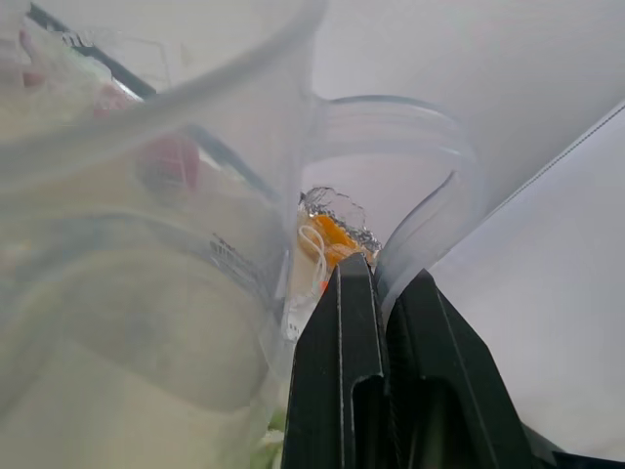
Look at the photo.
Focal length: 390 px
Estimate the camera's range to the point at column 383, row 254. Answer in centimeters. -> 8.4 centimeters
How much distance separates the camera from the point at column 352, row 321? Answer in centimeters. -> 6.7 centimeters
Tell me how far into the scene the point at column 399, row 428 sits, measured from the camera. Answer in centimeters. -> 6.4 centimeters
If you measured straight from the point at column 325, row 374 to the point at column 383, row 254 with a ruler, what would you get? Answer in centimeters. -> 3.2 centimeters
